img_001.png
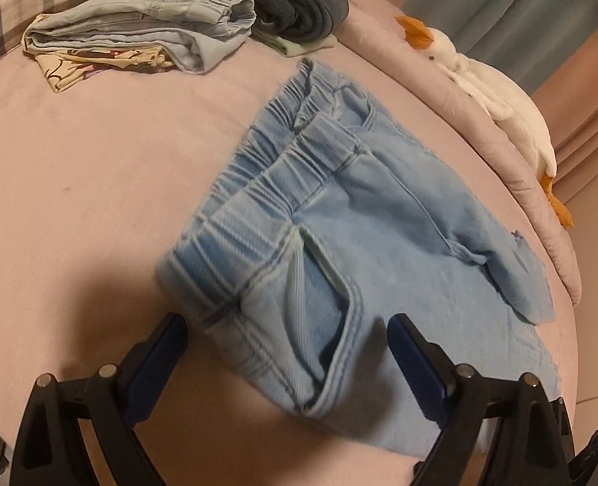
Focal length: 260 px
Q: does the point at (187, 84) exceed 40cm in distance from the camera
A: Nope
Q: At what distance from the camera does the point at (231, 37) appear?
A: Roughly 19.3cm.
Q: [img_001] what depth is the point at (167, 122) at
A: Roughly 14.6cm.
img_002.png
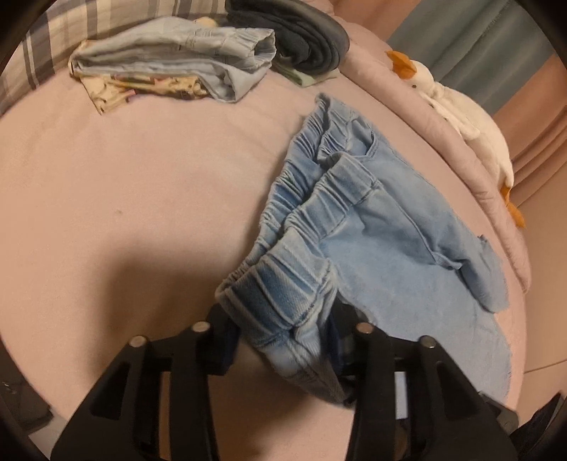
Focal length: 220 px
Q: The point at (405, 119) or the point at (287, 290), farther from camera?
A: The point at (405, 119), by depth.
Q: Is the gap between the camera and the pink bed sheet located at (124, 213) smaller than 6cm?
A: Nope
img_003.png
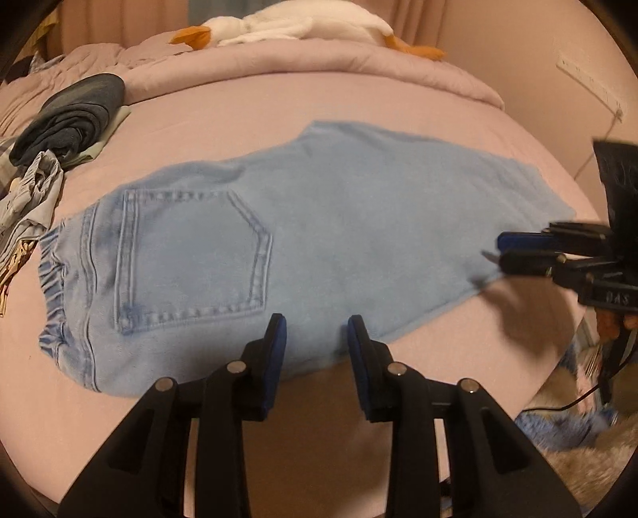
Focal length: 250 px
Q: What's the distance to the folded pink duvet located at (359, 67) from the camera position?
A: Roughly 45.2cm.
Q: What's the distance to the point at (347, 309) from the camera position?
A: 14.7cm.
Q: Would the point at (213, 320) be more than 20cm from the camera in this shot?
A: Nope
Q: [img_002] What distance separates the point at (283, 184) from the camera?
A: Roughly 13.2cm from the viewpoint.
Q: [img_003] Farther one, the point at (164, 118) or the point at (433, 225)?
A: The farther one is the point at (164, 118).
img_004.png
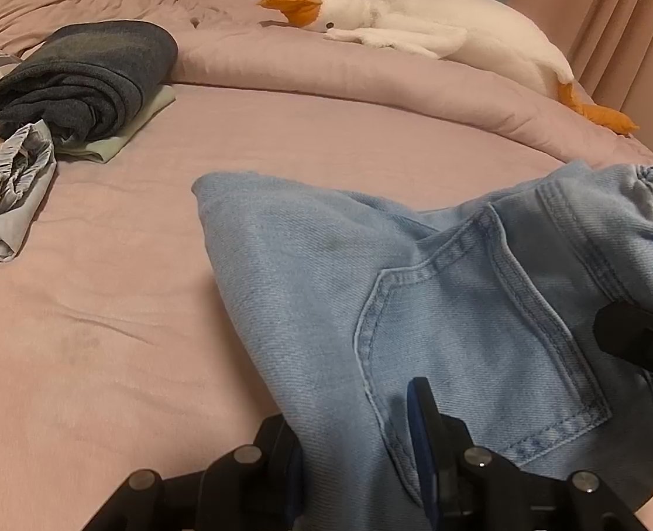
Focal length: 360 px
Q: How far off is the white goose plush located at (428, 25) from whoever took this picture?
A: It's roughly 58.2cm from the lens.
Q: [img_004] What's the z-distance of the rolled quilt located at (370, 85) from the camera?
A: Looks like 48.1cm.
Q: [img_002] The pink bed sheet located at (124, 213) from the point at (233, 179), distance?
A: It's about 7.8cm.
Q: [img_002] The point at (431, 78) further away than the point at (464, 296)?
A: Yep
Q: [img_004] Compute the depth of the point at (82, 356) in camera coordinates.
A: About 18.1cm.
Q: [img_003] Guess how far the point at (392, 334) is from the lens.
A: The depth is 14.4cm.
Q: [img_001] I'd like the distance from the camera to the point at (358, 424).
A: Its depth is about 11.4cm.
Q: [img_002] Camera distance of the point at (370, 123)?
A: Its depth is about 22.7cm.
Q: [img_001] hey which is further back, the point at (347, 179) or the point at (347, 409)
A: the point at (347, 179)
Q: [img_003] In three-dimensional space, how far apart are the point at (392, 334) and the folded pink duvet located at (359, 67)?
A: Somewhere around 60.1cm.
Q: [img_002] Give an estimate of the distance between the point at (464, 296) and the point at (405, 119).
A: I get 40.6cm.
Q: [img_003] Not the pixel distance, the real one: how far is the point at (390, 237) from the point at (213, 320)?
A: approx 13.8cm
